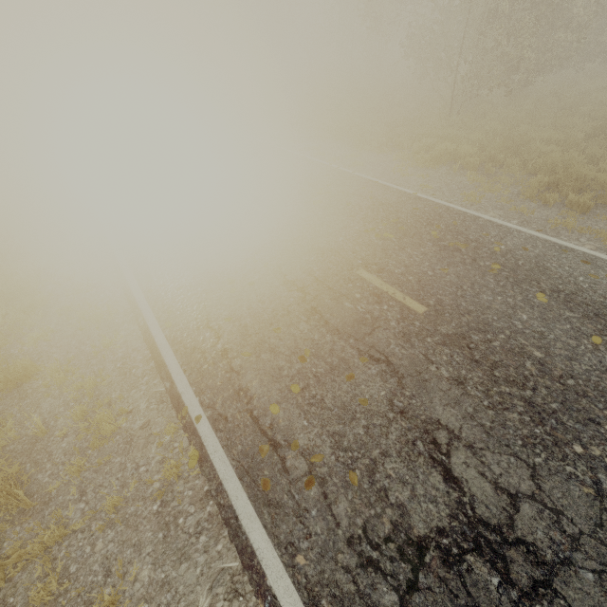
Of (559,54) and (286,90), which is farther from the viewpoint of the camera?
(286,90)

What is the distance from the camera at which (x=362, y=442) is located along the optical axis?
3.54 meters

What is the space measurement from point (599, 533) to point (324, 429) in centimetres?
264

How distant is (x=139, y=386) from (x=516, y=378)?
5321 millimetres

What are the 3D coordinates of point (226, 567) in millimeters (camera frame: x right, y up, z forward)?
(-761, -2599, 2986)

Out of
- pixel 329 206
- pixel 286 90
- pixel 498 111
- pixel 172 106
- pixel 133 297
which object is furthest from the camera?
pixel 172 106

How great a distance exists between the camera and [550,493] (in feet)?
9.71

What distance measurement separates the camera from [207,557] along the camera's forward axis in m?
3.07

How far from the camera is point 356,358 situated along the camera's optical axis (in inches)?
172

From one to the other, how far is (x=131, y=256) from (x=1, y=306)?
8.56 feet

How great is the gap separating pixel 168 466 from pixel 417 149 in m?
11.6

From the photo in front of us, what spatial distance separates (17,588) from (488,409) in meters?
5.39

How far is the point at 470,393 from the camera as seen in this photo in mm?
3795

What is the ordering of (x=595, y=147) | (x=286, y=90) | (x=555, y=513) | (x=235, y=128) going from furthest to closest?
1. (x=286, y=90)
2. (x=235, y=128)
3. (x=595, y=147)
4. (x=555, y=513)

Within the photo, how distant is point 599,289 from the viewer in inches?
193

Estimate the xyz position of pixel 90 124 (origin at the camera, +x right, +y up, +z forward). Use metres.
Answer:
(-14.63, 12.29, 20.86)

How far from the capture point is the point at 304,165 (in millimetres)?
10664

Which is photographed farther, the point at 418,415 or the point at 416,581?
the point at 418,415

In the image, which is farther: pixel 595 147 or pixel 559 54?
pixel 559 54

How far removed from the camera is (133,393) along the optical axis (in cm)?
464

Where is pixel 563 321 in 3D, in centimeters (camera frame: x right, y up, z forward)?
(382, -27, 446)

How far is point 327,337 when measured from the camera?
4719 millimetres

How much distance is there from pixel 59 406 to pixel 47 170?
1437cm
